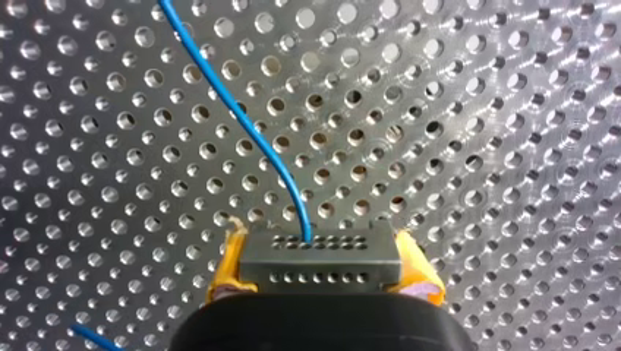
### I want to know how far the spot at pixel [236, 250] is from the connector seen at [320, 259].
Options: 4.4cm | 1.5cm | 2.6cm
2.6cm

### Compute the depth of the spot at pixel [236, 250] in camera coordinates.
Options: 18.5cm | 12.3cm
12.3cm

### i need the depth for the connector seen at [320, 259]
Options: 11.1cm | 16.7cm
11.1cm

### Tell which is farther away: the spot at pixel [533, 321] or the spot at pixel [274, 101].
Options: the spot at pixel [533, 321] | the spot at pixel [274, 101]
the spot at pixel [533, 321]

